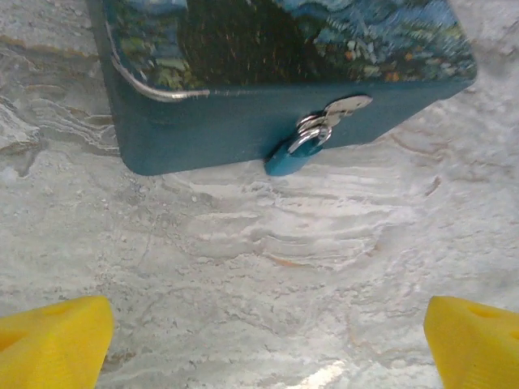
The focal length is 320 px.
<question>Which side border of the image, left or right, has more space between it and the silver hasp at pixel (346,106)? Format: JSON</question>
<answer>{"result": "left"}</answer>
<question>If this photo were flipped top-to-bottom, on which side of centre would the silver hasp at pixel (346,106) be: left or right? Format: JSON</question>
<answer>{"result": "right"}</answer>
